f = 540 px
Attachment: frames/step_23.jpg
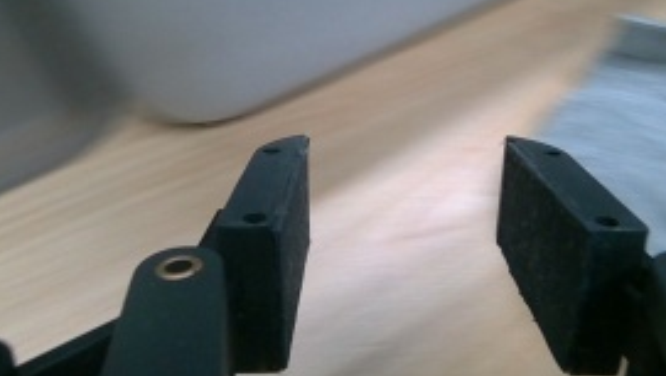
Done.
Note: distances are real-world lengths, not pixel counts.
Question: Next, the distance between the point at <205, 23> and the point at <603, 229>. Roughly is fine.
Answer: 5 inches.

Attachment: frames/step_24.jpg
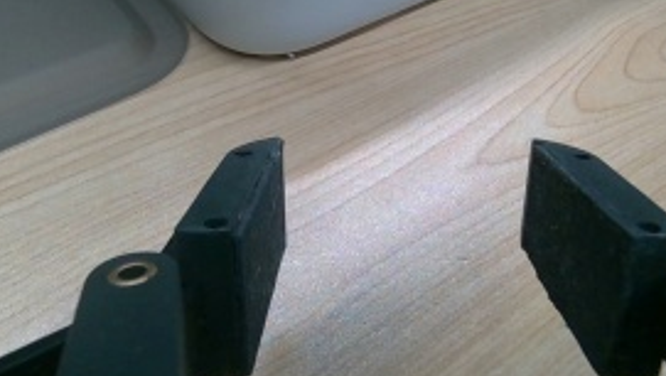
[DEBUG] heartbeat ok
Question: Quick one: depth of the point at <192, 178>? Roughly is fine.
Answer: 6 inches.

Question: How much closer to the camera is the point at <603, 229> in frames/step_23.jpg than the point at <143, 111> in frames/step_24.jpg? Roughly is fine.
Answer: 3 inches.

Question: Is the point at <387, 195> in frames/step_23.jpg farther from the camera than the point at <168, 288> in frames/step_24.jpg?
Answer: Yes.

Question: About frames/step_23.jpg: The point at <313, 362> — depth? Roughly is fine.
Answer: 5 inches.

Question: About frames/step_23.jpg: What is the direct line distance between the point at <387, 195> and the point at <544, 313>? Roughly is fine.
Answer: 3 inches.

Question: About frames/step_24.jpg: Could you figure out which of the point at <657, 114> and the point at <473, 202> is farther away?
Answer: The point at <657, 114>.

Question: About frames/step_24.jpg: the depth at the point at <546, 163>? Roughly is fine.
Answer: 4 inches.

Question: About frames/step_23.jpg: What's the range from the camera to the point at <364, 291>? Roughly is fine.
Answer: 6 inches.

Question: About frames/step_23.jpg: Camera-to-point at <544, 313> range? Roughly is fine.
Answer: 3 inches.

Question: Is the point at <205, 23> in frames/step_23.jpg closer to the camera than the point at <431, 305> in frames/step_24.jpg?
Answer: No.

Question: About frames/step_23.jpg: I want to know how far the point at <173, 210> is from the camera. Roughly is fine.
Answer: 6 inches.

